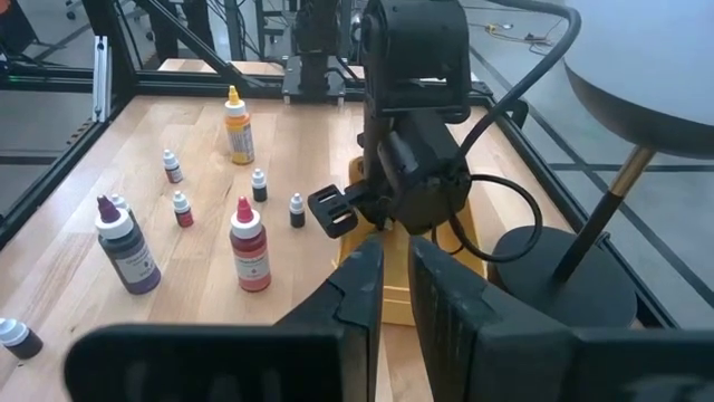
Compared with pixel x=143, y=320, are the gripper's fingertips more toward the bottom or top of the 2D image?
Top

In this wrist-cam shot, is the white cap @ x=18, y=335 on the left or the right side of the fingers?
Left

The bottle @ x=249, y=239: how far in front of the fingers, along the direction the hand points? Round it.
8 inches

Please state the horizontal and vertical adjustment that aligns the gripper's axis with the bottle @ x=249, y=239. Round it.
4 inches to the left and 4 inches down

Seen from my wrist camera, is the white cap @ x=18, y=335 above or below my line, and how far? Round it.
6 inches down

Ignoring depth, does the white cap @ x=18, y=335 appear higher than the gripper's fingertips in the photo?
No

